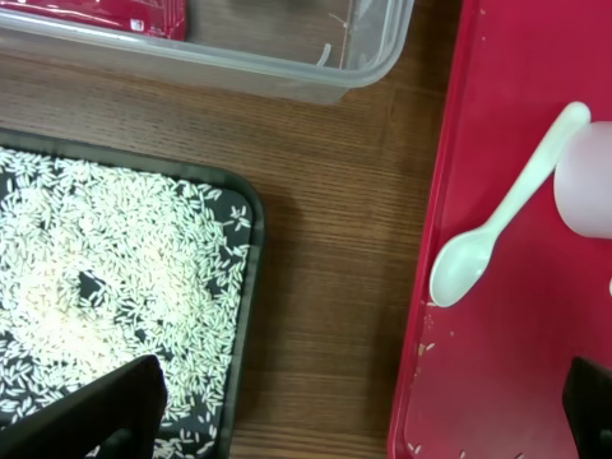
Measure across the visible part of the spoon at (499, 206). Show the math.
Real span ≈ 15.6 cm
Endpoints: (433, 300), (575, 102)
Span in pixels = √((575 - 433)² + (300 - 102)²) = 244 px
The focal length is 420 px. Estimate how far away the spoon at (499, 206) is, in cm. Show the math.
Depth = focal length × real span / span in pixels = 420 × 15.6 / 244 = 26.9 cm
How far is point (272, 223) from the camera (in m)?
0.246
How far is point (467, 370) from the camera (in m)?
0.275
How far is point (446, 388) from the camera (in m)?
0.274
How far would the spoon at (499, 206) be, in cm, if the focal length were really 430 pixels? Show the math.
Depth = focal length × real span / span in pixels = 430 × 15.6 / 244 = 27.5 cm
